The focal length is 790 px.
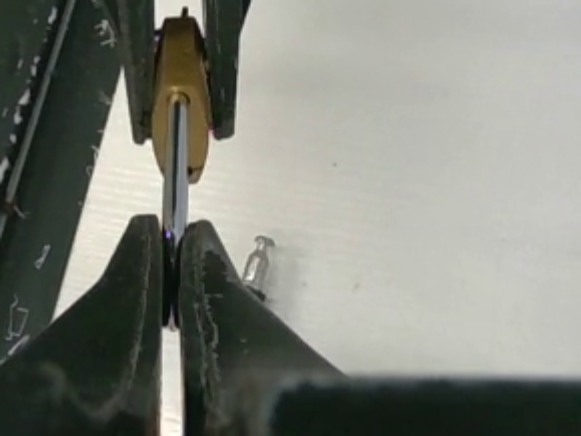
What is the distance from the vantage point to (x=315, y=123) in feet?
1.261

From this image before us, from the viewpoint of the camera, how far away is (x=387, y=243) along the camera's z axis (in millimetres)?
367

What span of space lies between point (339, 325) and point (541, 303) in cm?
8.7

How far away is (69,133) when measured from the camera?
1.298 ft

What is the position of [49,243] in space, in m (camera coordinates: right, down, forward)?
(-0.120, 0.013, 0.381)

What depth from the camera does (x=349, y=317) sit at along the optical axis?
1.171 feet

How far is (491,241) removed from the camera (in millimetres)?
368

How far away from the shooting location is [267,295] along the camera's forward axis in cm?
35.8

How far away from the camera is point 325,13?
40.3cm

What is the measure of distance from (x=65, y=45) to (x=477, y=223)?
0.228 m

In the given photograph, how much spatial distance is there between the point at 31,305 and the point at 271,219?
124mm

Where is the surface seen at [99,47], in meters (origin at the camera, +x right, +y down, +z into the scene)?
(-0.103, -0.092, 0.409)

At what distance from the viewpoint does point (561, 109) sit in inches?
15.27

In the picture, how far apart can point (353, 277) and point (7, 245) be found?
169 millimetres

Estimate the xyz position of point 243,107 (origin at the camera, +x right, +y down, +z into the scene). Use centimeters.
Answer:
(-2.4, -5.5, 38.7)

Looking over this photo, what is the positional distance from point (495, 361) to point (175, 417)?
281 mm

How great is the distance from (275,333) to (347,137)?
0.295m

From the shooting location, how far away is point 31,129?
39.2 centimetres
